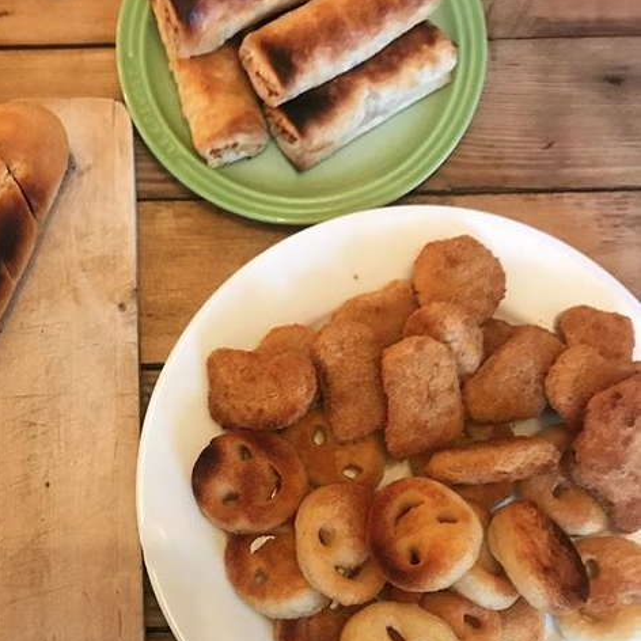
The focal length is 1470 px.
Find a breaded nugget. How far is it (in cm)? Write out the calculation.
Position in the image: (493, 461)
Opposite edges: (425, 469), (558, 452)
Span in the image = √((558 − 425)² + (469 − 452)²) = 134 px
Actual span ≈ 5.3 cm
Depth = focal length × actual span / span in the image = 1470 × 5.3 / 134 = 58.1 cm
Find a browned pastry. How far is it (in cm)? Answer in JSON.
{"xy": [340, 26], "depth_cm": 62.8}
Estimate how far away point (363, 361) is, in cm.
60.3
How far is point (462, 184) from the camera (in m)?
0.665
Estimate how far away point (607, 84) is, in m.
0.675
